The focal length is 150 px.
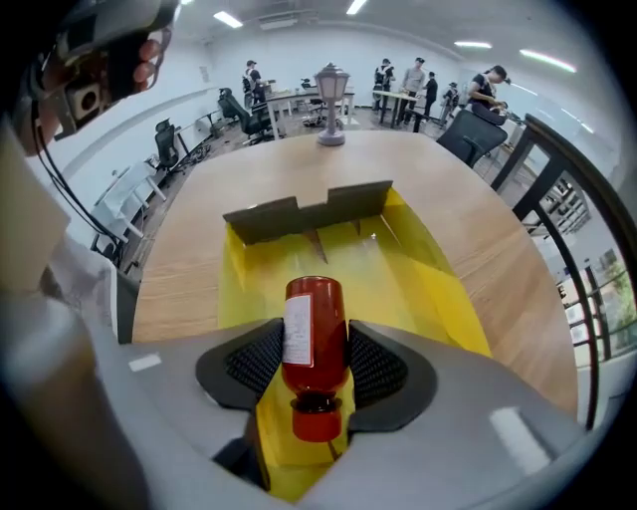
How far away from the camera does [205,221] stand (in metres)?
0.224

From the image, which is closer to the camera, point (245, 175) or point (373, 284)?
point (373, 284)

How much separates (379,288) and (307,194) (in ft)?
0.587

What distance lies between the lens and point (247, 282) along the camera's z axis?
164mm

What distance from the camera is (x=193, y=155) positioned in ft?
8.040

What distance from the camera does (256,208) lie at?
0.504ft

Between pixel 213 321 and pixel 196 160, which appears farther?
pixel 196 160

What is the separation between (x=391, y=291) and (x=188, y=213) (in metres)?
0.367

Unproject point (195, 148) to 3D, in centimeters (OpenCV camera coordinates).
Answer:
(-336.8, -279.0, 301.4)

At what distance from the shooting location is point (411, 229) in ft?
0.525

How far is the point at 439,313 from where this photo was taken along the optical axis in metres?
0.130

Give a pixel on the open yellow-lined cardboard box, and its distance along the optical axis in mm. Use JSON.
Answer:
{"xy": [438, 289], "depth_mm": 132}

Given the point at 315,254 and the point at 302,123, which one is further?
the point at 302,123

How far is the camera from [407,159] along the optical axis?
0.998 feet

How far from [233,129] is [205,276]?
562.5 cm

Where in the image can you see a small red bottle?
(322, 308)

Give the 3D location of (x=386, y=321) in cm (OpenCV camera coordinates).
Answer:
(7.0, 7.2, 13.4)

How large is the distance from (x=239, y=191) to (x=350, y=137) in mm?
342

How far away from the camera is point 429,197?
0.232 m
